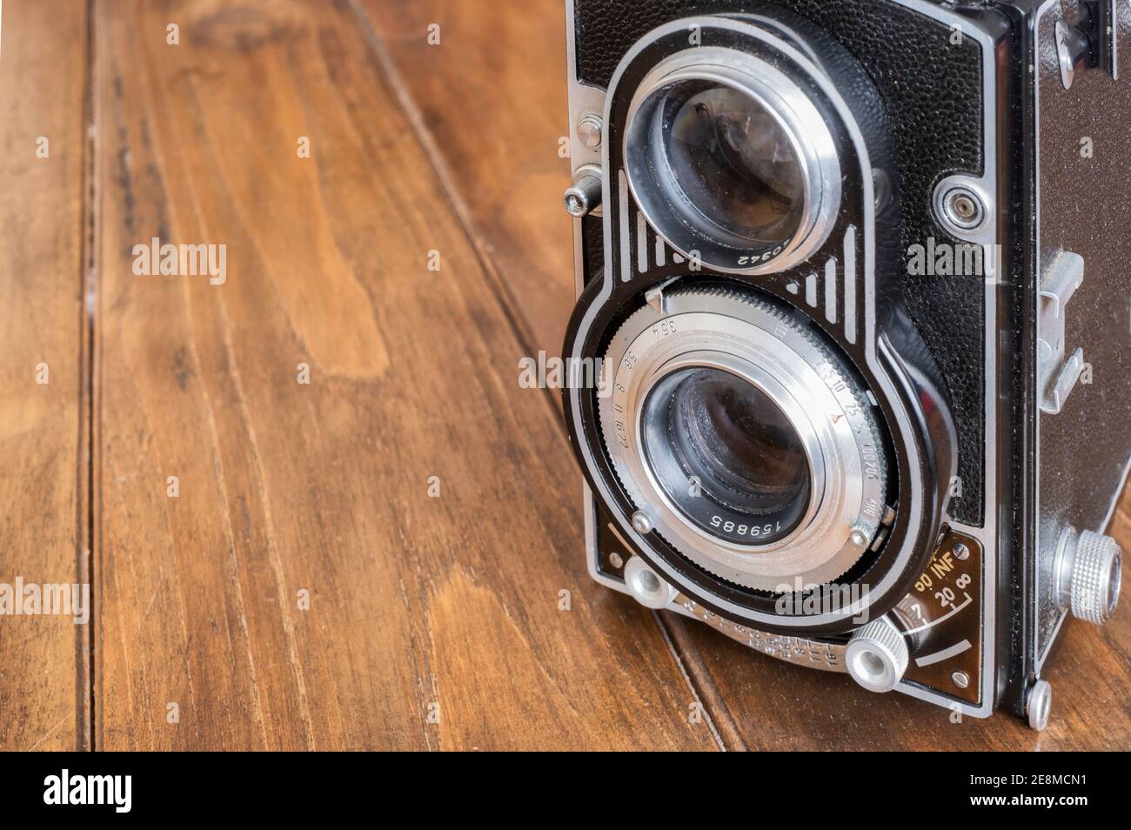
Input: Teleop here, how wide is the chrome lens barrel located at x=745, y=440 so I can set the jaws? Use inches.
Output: Roughly 2.0 in.
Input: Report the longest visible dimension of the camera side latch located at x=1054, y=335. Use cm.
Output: 2.4 cm, roughly.
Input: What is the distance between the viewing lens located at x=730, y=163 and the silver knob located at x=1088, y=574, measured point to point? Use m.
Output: That's roughly 0.087 m.
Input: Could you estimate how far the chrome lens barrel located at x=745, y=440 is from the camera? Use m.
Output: Approximately 0.364 m.
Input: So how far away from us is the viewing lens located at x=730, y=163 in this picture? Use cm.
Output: 34.0 cm from the camera.
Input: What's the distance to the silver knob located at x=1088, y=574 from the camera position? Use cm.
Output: 36.4 cm.
